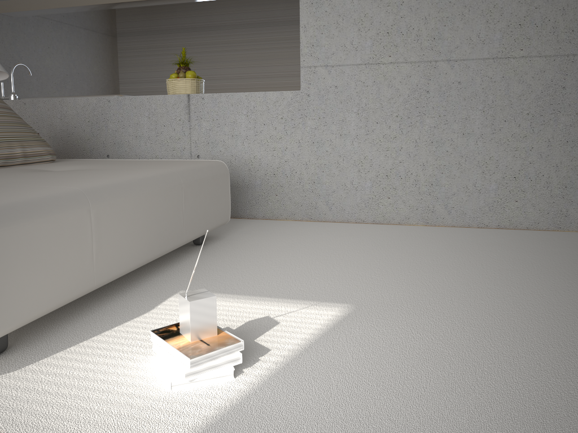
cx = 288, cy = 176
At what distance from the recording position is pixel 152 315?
2.01 meters

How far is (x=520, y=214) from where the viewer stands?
137 inches

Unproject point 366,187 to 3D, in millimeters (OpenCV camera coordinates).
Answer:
(580, 82, 3758)

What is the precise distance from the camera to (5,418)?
4.30 ft

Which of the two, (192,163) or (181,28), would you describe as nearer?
(192,163)

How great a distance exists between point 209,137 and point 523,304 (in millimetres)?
2696

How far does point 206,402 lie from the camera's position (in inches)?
53.9

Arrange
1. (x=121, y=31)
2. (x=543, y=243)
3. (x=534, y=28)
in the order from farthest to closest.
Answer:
(x=121, y=31) > (x=534, y=28) > (x=543, y=243)

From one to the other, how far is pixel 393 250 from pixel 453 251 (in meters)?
0.35

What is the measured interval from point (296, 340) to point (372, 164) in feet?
7.09

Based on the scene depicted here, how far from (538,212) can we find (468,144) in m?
0.66

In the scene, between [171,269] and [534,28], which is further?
[534,28]

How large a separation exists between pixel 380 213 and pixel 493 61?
4.34 feet

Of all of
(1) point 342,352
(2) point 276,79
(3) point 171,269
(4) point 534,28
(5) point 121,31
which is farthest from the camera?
(5) point 121,31

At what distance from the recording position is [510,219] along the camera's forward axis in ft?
11.5

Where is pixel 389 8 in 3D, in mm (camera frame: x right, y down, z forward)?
(722, -1205, 3576)

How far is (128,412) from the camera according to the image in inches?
52.3

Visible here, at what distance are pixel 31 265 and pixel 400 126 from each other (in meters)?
2.66

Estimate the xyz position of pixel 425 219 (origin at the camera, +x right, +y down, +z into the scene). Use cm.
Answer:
(100, 32, 366)

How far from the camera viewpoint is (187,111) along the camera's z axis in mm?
4082

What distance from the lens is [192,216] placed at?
2847mm

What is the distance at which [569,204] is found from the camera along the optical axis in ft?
11.1

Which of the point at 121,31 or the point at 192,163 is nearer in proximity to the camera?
the point at 192,163
